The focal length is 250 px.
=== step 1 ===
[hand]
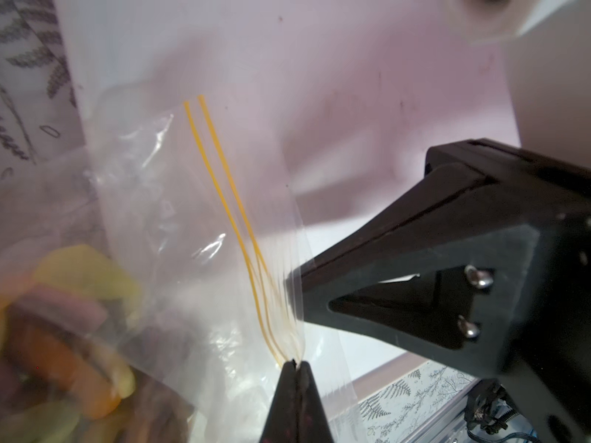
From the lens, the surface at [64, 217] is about 9.2 centimeters away.
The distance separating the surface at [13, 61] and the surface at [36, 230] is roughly 5.1 centimeters.
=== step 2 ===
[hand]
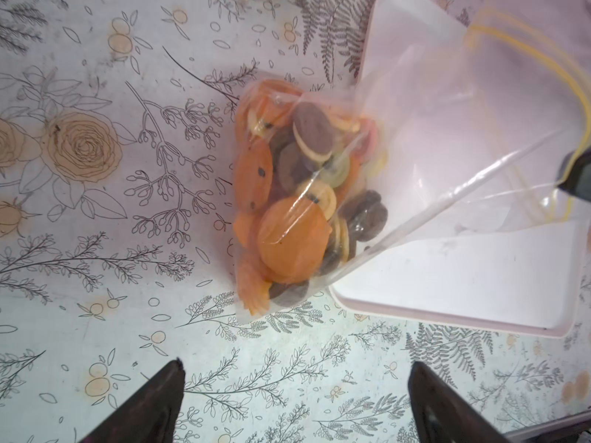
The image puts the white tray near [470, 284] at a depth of 25.9 centimeters.
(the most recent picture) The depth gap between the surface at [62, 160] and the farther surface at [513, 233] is 13.5 centimeters.
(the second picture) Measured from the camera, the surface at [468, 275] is 25.8 centimeters away.
